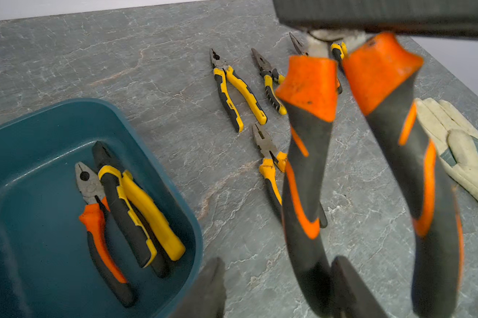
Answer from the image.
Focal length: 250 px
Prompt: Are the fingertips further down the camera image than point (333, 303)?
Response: No.

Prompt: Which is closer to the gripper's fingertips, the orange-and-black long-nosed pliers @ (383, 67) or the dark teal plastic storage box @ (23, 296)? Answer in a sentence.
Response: The answer is the orange-and-black long-nosed pliers.

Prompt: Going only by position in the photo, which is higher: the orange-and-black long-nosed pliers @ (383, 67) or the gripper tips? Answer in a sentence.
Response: In the photo, the orange-and-black long-nosed pliers @ (383, 67) appears higher than the gripper tips.

